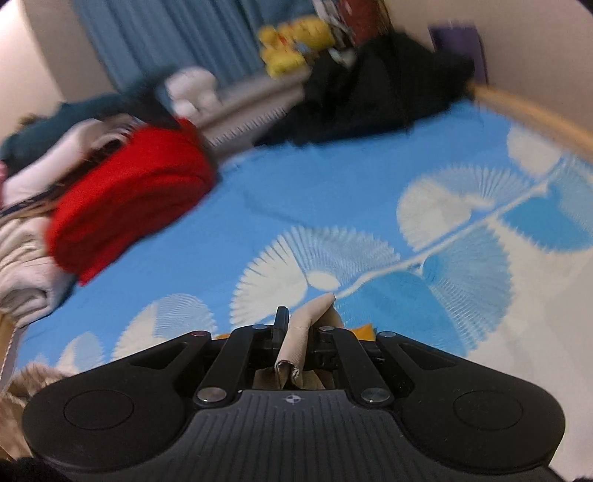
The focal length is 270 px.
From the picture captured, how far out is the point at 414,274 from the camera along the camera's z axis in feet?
1.15

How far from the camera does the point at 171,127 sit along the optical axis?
2.572 ft

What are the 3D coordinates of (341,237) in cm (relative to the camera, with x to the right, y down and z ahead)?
(8.1, -1.9, 45.8)

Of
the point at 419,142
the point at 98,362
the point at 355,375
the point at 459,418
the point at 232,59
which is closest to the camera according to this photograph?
the point at 459,418

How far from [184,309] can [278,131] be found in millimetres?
637

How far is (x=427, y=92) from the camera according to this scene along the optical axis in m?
0.61

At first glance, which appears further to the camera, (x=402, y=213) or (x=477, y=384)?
(x=402, y=213)

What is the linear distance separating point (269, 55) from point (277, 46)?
0.200 feet

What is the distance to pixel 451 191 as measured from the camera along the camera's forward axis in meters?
0.43

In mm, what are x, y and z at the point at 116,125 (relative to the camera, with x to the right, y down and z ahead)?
(-574, -403, 720)

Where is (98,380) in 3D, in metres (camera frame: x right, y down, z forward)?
(-0.049, 0.033, 0.052)

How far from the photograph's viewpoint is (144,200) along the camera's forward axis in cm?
66.0

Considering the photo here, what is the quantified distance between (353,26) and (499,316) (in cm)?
132.7

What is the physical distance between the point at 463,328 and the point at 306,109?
2.567ft

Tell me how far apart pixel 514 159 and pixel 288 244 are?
49.8cm

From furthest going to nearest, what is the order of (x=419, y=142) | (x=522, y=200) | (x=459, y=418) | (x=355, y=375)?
(x=419, y=142)
(x=522, y=200)
(x=355, y=375)
(x=459, y=418)

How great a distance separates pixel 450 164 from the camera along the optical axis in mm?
485

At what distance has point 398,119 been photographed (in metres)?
0.61

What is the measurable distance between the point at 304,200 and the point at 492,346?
0.44 meters

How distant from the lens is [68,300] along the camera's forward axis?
0.72m

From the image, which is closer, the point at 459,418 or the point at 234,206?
the point at 459,418

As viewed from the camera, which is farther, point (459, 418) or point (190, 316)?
point (190, 316)

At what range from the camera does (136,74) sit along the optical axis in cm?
135.3
